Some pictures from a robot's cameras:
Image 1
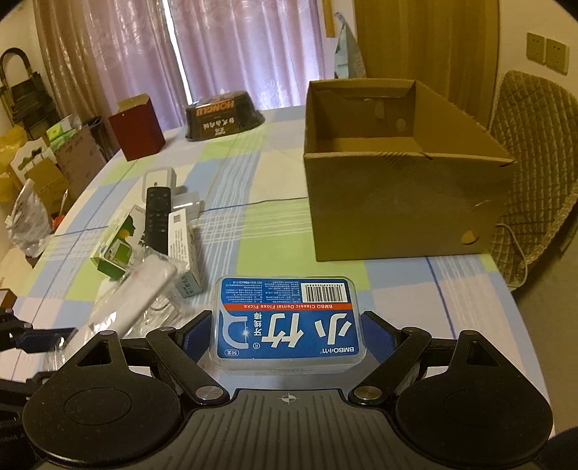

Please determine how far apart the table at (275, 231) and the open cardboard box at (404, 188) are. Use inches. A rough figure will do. 7 in
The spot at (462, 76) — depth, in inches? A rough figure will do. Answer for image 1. 23 in
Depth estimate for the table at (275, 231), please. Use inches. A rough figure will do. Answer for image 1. 14 in
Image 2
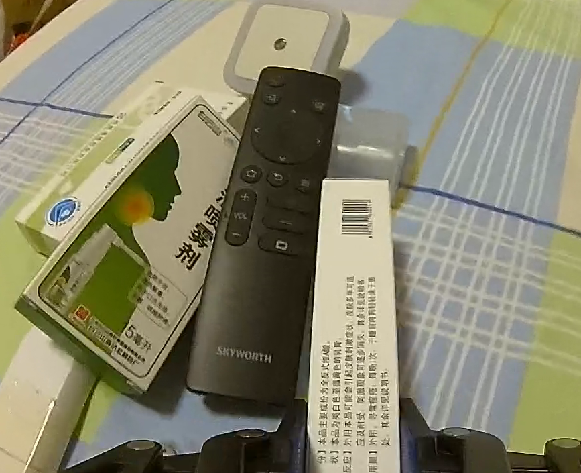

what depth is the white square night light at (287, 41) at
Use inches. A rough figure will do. 11 in
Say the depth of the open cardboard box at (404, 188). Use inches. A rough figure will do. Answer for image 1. 9 in
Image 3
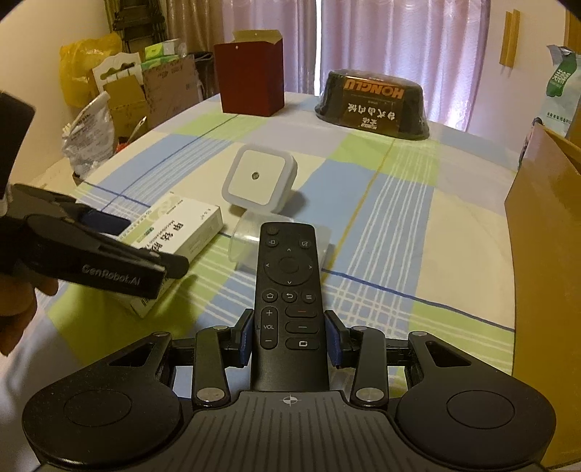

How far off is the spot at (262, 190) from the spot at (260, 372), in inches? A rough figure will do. 7 in
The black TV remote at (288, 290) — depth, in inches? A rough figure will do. 5 in
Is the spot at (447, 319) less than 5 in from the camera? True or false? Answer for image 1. false
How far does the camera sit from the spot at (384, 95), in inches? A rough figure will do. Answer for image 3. 14 in
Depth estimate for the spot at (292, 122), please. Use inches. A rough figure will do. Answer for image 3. 17 in
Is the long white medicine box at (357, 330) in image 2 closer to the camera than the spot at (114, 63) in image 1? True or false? true
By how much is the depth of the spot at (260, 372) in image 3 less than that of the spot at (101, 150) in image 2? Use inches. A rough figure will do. 6 in
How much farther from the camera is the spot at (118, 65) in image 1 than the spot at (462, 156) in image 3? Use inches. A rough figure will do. 29 in
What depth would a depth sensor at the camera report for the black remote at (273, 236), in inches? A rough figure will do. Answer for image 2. 7 in
